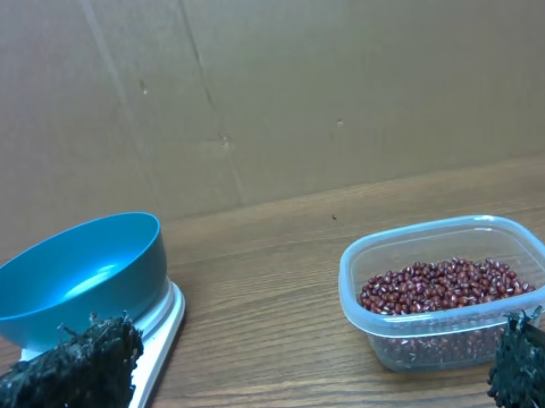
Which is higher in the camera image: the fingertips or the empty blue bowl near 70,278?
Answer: The empty blue bowl near 70,278 is higher in the camera image.
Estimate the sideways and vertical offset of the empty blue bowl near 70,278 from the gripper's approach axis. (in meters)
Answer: The gripper should go 0.284 meters left and 0.177 meters down.
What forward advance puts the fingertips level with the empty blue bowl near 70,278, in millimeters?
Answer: 264 millimeters in the pointing direction.
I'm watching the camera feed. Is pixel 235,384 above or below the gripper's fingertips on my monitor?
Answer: Pixel 235,384 appears below the gripper's fingertips in the picture.
